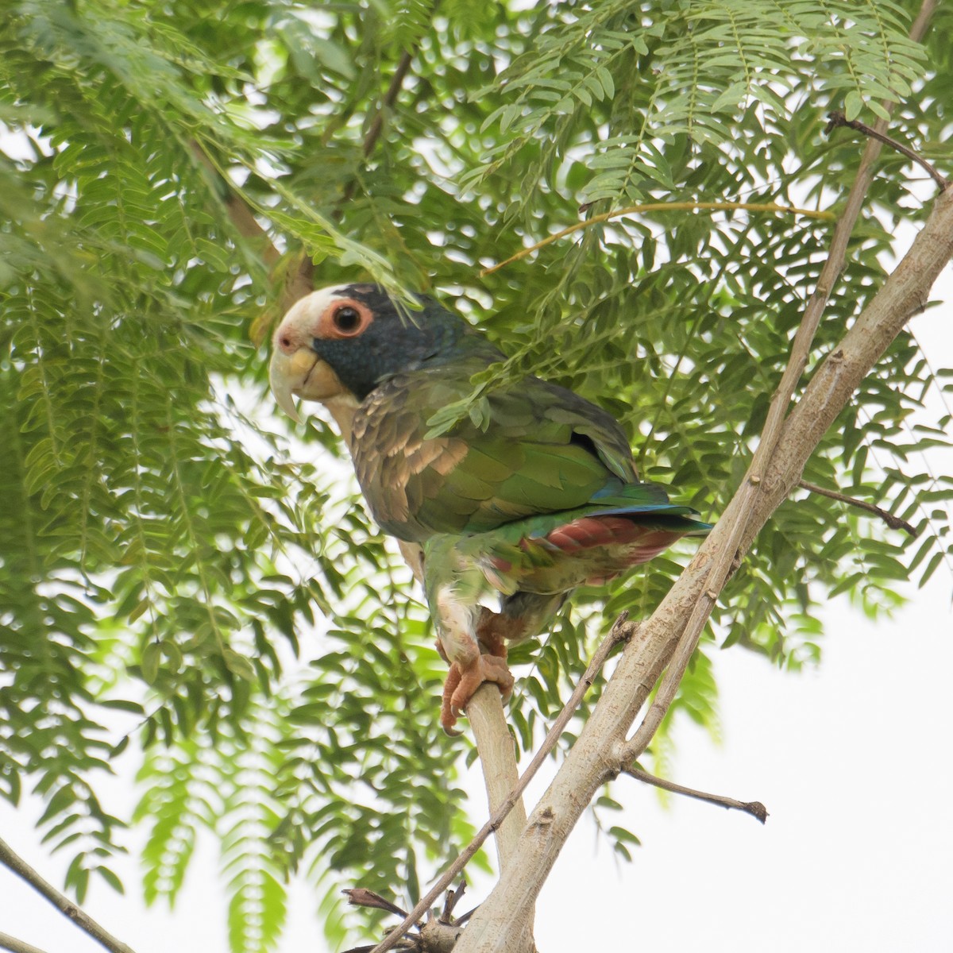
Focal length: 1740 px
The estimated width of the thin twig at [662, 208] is 0.4 centimetres.
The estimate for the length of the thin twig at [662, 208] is 14.8 centimetres.
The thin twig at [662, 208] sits 73.8 centimetres from the camera.
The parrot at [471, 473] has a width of 10.7 centimetres.
